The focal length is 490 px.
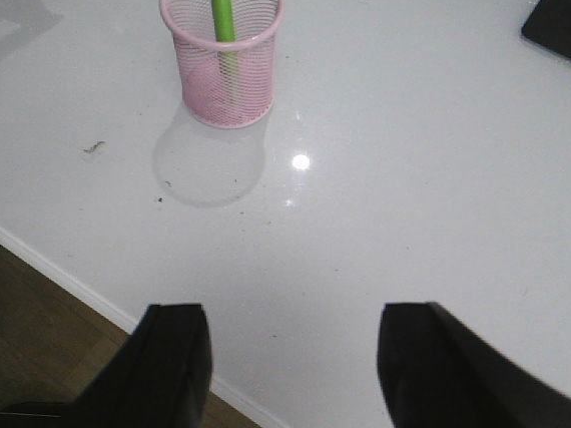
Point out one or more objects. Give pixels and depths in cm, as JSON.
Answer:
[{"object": "holder", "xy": [227, 79], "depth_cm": 37.0}, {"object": "green marker", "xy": [222, 9], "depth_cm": 37.4}]

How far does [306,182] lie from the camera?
1.332 ft

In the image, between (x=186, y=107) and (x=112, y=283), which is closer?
(x=112, y=283)

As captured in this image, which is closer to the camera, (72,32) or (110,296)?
(110,296)

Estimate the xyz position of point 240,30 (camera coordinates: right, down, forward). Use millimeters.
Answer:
(-37, -151, 405)

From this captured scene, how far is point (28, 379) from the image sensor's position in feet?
3.38

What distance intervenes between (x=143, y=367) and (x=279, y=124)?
1.173ft

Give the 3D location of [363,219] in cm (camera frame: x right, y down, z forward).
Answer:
(6.2, 0.4, 39.5)

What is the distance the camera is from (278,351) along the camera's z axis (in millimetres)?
344

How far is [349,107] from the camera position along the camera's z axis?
0.45m

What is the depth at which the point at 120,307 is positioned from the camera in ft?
1.15

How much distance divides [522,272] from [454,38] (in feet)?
0.80

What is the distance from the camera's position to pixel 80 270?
36.0cm

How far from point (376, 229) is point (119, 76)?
0.26 meters

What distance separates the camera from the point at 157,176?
399 millimetres

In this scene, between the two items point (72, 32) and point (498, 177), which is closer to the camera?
point (498, 177)

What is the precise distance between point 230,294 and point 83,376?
32.69 inches

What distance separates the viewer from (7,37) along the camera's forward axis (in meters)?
0.45
